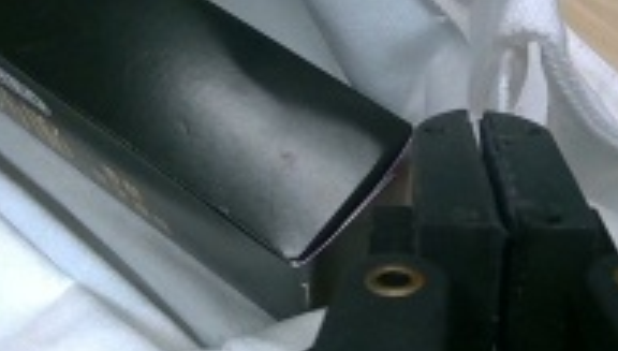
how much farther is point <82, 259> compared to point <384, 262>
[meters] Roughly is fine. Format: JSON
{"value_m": 0.13}
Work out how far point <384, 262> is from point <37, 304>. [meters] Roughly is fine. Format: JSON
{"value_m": 0.15}
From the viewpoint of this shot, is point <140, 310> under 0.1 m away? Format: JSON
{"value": false}
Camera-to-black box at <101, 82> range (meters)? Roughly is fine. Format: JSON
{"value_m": 0.19}
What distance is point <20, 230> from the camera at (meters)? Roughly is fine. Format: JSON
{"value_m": 0.21}
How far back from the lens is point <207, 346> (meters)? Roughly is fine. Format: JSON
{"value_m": 0.20}
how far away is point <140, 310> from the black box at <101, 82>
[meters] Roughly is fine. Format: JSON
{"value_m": 0.06}
